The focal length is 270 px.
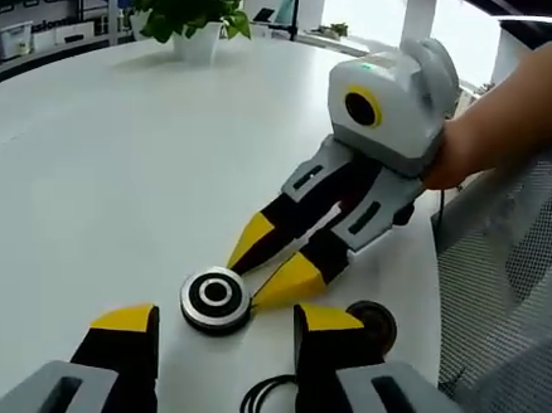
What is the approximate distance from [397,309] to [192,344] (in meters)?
0.152

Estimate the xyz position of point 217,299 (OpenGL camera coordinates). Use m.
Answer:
(-0.033, -0.054, -0.146)

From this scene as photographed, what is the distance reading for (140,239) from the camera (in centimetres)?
18.6

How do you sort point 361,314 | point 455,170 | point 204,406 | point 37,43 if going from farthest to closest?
point 37,43, point 455,170, point 361,314, point 204,406

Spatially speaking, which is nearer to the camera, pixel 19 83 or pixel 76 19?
pixel 19 83

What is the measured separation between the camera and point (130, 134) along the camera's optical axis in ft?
0.994

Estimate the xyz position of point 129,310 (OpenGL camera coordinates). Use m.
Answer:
(-0.059, -0.045, -0.093)

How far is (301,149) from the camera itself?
13.61 inches

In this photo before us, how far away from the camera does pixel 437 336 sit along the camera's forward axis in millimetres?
168

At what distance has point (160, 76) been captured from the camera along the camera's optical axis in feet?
1.736

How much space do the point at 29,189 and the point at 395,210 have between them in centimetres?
32.8

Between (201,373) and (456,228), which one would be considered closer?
(201,373)

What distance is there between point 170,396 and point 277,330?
0.077 m

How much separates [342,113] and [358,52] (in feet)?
11.347

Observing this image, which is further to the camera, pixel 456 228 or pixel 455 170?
pixel 456 228

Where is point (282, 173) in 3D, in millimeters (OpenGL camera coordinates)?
(8, 37, -293)

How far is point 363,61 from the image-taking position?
0.134 m

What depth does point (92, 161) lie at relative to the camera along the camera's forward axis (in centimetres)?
24.5

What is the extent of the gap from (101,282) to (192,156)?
17.8 centimetres

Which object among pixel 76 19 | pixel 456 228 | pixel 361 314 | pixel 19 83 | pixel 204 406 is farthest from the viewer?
pixel 76 19

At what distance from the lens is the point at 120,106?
0.369 metres

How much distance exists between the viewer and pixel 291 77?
0.673 m

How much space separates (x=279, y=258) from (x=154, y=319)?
119 millimetres
